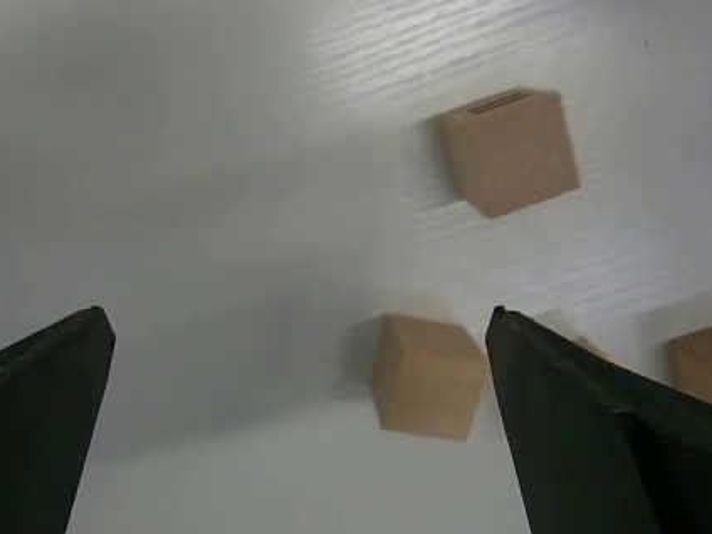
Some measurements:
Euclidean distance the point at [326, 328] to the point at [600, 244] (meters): 0.10
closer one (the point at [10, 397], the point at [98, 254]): point at [10, 397]
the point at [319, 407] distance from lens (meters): 0.24
